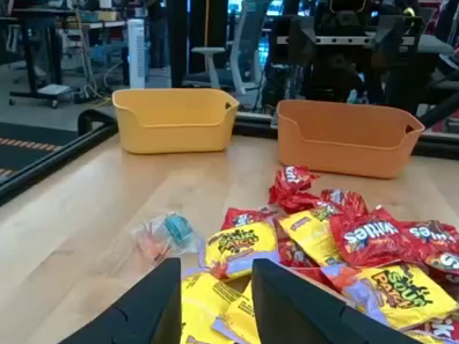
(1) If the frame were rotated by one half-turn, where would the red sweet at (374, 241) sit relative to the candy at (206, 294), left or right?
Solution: left
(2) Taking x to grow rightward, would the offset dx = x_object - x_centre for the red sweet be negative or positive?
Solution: positive
